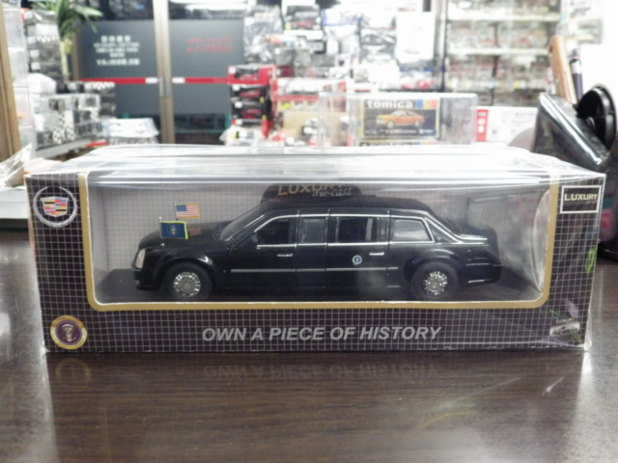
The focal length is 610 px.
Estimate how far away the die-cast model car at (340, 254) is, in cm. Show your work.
Opposite edges: (138, 247), (498, 249)
Physical size ~ 25.2 cm
Size in pixels = sqrt((498 - 138)**2 + (249 - 247)**2) = 360 px
Depth = focal length * physical size / size in pixels = 610 * 25.2 / 360 = 42.7 cm
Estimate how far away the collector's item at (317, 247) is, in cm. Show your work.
Opposite edges: (136, 251), (498, 251)
Physical size ~ 25.4 cm
Size in pixels = 498 - 136 = 362 px
Depth = focal length * physical size / size in pixels = 610 * 25.4 / 362 = 42.8 cm
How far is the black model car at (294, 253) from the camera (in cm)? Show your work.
Opposite edges: (138, 246), (497, 246)
Physical size ~ 25.1 cm
Size in pixels = 497 - 138 = 359 px
Depth = focal length * physical size / size in pixels = 610 * 25.1 / 359 = 42.6 cm
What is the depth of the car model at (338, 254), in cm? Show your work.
Opposite edges: (137, 247), (497, 247)
Physical size ~ 25.2 cm
Size in pixels = 497 - 137 = 360 px
Depth = focal length * physical size / size in pixels = 610 * 25.2 / 360 = 42.7 cm
